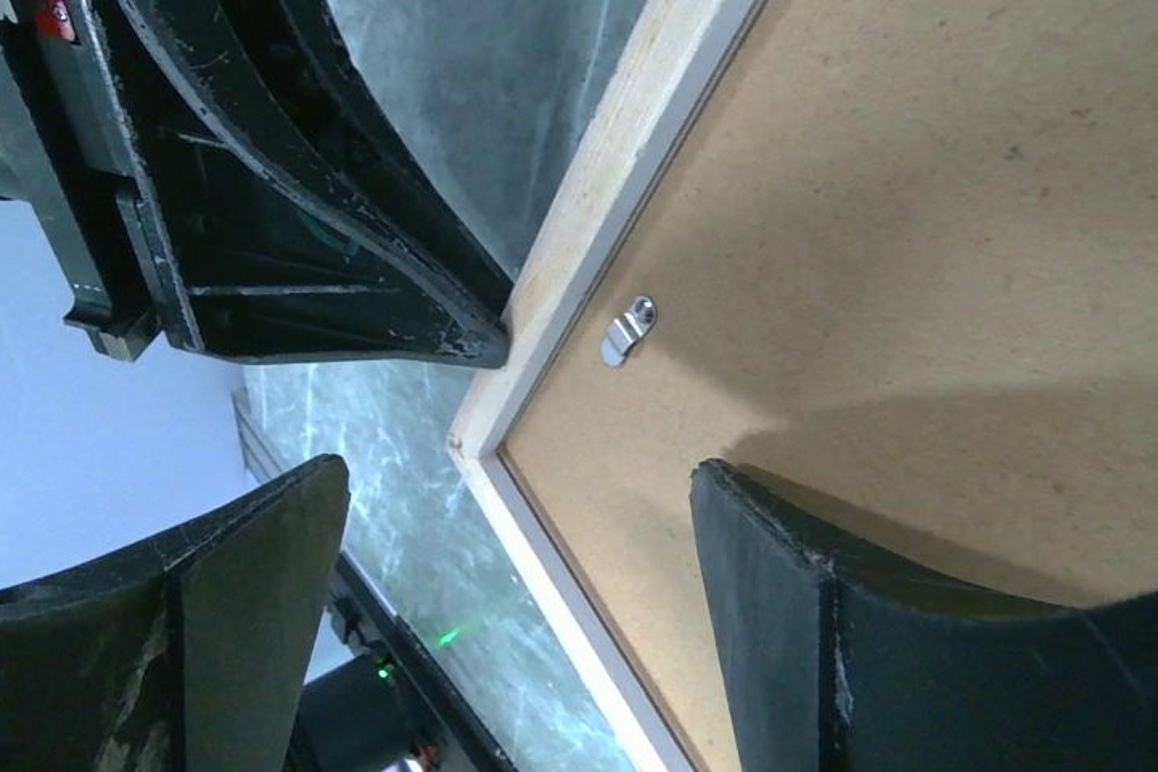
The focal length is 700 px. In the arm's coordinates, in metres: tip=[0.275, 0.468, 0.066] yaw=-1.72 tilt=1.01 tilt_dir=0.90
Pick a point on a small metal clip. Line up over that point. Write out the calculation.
Small metal clip: pixel (631, 325)
Where the gripper would land: (648, 422)
Gap right in the image ≈ -0.008 m
Gap up in the image ≈ 0.023 m
Image right, in the arm's axes = (cos(yaw), sin(yaw)) = (cos(-1.72), sin(-1.72)) = (-0.149, -0.989)
Image up, in the arm's axes = (-sin(yaw), cos(yaw)) = (0.989, -0.149)
Move = gap right × image right + gap up × image up = -0.008 × (-0.149, -0.989) + 0.023 × (0.989, -0.149) = (0.024, 0.004) m
New position = tip + move = (0.275, 0.468) + (0.024, 0.004) = (0.299, 0.472) m
Length of the move = √(0.024² + 0.004²) = 0.024 m
Lined up already (within 0.02 m)? 0.024 ≥ 0.02, so no
